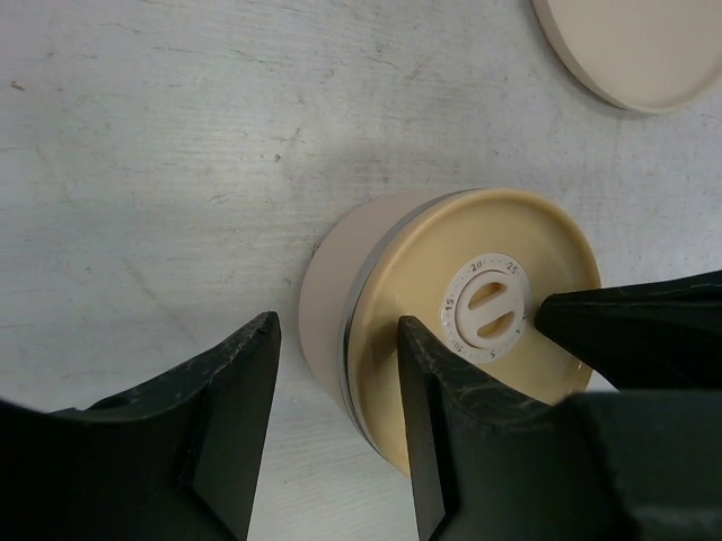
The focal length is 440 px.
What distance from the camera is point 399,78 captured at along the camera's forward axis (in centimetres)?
21.1

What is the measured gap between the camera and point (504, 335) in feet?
0.56

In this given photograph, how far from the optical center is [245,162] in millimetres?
189

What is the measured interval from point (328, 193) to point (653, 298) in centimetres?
13.4

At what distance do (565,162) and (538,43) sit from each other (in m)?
0.07

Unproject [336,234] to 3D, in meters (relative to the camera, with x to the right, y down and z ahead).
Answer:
(-0.007, -0.017, 0.194)

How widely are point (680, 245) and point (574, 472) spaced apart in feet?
1.18

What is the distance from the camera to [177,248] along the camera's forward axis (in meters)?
0.18

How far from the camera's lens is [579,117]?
26.0 centimetres

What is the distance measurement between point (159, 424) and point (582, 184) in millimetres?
277

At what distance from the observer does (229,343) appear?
114mm

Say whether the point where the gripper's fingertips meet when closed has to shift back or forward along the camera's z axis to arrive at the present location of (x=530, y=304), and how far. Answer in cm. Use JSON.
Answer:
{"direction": "forward", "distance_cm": 2.4}

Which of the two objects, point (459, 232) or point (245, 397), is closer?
point (245, 397)

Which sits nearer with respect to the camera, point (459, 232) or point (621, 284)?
point (459, 232)

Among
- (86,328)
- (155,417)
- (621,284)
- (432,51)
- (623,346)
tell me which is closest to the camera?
(155,417)

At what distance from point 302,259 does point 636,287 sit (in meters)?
0.13

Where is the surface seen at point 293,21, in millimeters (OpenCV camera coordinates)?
(-25, -108, 187)

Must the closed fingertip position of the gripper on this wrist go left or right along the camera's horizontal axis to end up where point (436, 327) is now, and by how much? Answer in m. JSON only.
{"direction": "right", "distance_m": 0.035}

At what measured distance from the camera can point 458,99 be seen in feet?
0.74

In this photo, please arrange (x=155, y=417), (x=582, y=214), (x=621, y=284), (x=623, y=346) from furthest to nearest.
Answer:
(x=621, y=284)
(x=582, y=214)
(x=623, y=346)
(x=155, y=417)

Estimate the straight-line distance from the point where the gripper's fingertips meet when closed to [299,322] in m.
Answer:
0.06

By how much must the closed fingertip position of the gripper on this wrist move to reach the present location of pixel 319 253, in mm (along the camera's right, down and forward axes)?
(-9, -27, 51)

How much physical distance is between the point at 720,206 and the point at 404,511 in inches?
12.59

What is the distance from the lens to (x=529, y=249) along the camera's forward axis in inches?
6.63

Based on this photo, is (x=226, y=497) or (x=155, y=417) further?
(x=226, y=497)

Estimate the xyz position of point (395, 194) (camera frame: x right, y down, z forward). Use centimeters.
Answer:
(2.1, -3.9, 21.6)

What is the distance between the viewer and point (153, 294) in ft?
0.60
